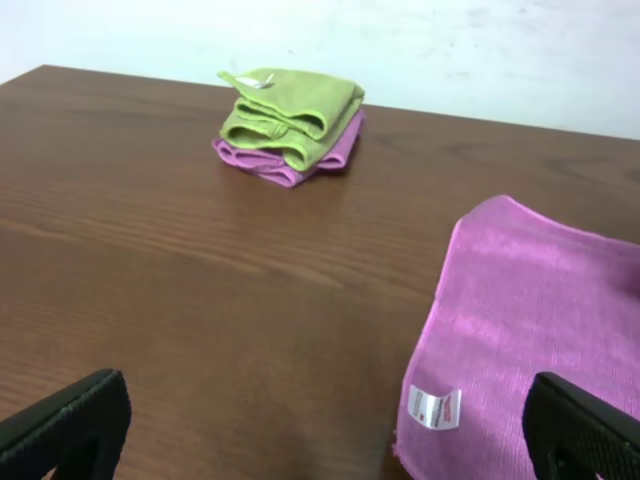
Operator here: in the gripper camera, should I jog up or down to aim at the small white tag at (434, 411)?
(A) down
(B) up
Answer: A
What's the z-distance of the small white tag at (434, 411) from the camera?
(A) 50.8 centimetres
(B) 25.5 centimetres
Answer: B
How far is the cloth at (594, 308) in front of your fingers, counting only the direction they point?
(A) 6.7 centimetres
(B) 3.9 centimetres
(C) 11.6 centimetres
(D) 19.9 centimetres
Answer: D
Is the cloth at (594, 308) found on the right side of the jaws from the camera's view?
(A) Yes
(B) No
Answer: A
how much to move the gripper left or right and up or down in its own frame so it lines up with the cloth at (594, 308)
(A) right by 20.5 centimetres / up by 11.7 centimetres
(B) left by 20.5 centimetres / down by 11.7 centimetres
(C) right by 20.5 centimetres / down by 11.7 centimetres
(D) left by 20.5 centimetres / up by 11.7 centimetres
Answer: C
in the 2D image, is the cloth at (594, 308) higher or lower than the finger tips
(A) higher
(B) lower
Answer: A
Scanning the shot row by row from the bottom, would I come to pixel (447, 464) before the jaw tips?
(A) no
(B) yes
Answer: B
